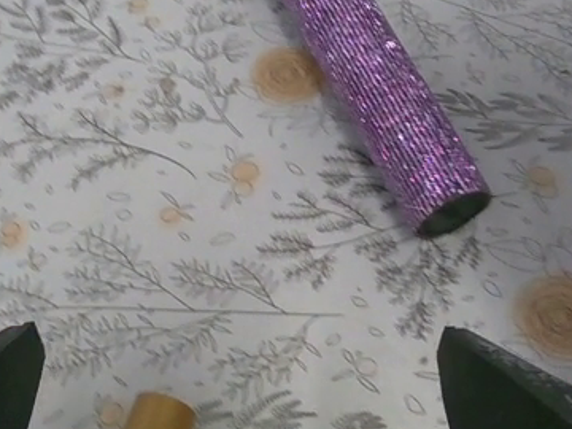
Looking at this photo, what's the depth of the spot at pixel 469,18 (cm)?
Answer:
38.4 centimetres
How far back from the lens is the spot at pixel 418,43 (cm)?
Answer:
37.6 centimetres
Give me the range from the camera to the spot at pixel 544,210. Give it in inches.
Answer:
12.4 inches
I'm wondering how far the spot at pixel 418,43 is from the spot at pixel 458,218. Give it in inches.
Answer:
4.6 inches
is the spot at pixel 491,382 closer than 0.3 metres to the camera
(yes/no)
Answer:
Yes
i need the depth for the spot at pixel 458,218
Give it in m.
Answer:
0.305 metres
